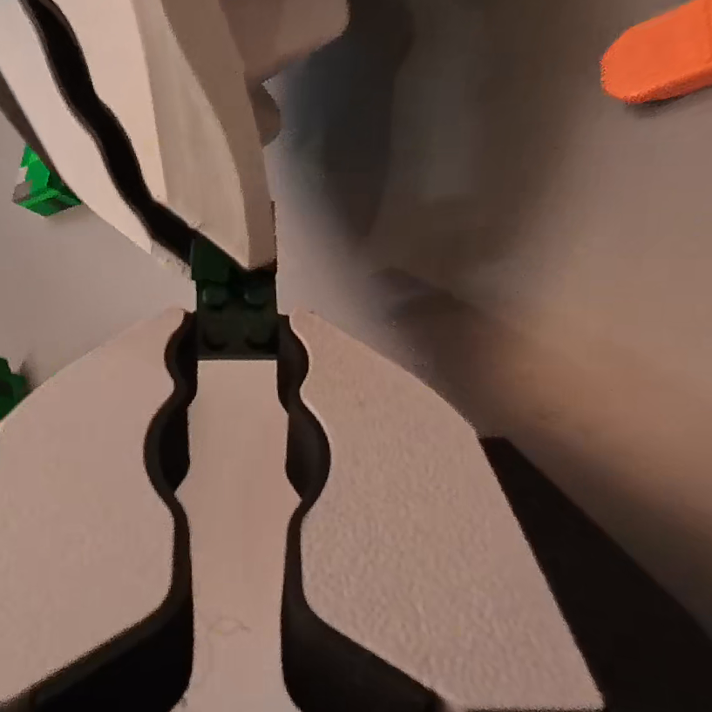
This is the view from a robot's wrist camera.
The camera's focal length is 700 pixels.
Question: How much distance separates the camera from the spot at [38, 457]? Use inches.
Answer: About 3.3 inches.

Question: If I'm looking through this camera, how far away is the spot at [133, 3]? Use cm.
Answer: It's about 10.9 centimeters away.

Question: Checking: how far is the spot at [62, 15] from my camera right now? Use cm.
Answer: Its depth is about 13.5 centimeters.

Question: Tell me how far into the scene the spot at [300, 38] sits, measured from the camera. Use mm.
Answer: It's about 138 millimeters away.

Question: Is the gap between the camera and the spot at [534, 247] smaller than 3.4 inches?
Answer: nope

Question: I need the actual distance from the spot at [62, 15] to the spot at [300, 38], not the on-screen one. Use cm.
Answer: Estimated: 4.9 centimeters.

